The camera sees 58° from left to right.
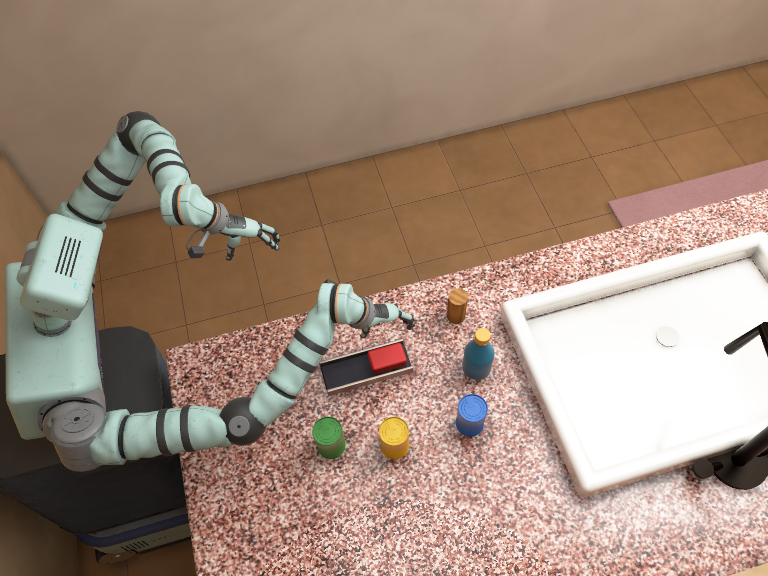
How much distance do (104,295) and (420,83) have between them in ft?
4.916

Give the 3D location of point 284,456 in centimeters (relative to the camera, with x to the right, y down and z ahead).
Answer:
(-21.2, 36.0, 149.2)

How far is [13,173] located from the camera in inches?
100.53

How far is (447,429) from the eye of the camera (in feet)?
4.959

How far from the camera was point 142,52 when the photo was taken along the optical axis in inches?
91.33

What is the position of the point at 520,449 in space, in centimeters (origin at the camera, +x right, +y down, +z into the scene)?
(29.0, 34.3, 148.3)

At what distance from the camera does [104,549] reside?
6.701ft

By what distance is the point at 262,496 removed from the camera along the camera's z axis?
4.753 feet

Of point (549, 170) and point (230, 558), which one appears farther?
point (549, 170)

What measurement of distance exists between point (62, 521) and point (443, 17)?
2058 millimetres

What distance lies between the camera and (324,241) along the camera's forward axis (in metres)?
2.828

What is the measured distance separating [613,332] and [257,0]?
1555 mm

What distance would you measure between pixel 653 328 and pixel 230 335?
986 mm

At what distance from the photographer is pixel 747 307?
64.48 inches

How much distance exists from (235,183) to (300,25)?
797 mm

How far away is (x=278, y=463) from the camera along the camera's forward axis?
58.43 inches

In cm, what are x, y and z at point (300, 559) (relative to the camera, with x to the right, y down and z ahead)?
(-16.5, 53.7, 138.2)

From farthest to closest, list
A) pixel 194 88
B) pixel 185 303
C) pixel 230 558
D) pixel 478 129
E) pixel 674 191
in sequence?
pixel 478 129
pixel 674 191
pixel 185 303
pixel 194 88
pixel 230 558

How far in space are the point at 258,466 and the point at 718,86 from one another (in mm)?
2818

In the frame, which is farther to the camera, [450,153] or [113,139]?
[450,153]

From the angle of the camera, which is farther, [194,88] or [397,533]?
[194,88]

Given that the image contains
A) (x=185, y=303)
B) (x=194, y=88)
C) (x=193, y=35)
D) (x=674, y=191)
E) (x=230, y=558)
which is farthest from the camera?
(x=674, y=191)

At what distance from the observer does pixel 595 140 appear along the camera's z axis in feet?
10.053
